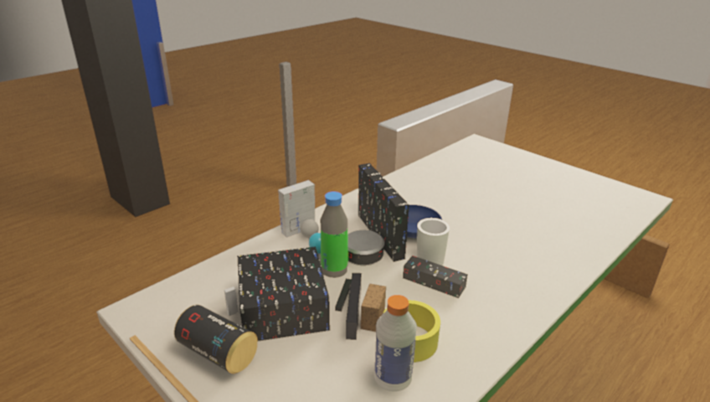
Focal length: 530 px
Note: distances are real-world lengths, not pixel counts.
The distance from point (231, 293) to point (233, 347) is 141 millimetres.
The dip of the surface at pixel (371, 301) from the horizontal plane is 0 degrees.
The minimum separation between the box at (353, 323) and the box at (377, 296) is 5 millimetres.
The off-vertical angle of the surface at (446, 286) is 0 degrees.
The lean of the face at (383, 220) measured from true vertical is 0 degrees.
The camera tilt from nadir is 60 degrees.
